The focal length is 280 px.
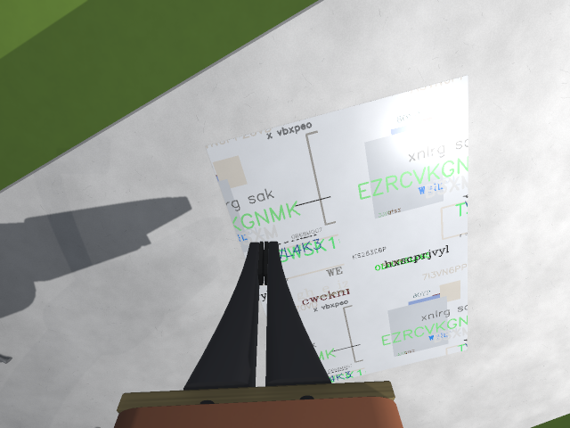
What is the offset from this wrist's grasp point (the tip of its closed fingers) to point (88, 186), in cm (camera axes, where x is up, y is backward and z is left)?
(4.2, -5.9, 14.6)

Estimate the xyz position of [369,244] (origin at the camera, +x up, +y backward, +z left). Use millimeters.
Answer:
(-29, -267, -80)

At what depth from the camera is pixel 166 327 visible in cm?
28.7

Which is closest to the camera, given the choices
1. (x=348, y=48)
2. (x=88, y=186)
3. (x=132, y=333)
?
(x=348, y=48)

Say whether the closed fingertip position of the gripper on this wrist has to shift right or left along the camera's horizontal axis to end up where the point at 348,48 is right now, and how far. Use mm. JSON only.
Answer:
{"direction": "right", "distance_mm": 58}

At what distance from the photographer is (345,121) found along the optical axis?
0.223m

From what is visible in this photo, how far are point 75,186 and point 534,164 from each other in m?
0.390

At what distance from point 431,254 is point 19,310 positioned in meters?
0.398

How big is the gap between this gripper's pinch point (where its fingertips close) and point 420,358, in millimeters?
278

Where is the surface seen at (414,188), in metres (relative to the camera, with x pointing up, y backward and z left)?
(0.022, -0.249, -0.114)

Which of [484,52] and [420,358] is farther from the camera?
[420,358]

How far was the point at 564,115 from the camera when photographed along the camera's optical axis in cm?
23.4

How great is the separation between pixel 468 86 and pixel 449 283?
18.7 centimetres

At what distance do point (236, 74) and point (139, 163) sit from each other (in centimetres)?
10.3

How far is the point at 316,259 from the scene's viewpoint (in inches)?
10.58

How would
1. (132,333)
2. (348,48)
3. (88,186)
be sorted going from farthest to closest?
(132,333) > (88,186) > (348,48)

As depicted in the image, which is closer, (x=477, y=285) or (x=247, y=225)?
(x=247, y=225)

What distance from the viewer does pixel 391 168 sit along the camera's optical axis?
240mm

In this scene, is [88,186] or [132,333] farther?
[132,333]

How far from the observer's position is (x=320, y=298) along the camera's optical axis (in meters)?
0.286

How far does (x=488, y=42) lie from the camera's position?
20.9cm

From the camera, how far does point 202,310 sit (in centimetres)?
28.2

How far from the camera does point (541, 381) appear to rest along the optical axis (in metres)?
0.361

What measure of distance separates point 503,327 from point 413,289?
0.130 meters

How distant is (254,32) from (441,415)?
1113mm

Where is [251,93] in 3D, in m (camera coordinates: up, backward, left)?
(0.090, -0.211, 0.025)

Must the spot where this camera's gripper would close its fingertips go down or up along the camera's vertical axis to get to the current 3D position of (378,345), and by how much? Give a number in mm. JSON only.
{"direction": "down", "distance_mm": 128}
